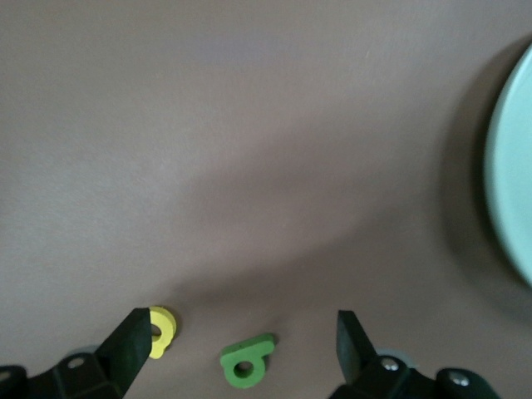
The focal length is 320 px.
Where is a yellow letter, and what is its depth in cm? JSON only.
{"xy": [164, 329], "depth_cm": 18.3}
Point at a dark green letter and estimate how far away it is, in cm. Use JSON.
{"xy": [247, 357], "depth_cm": 18.8}
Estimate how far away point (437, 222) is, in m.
0.195
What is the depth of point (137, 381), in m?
0.190
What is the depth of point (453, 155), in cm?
19.3
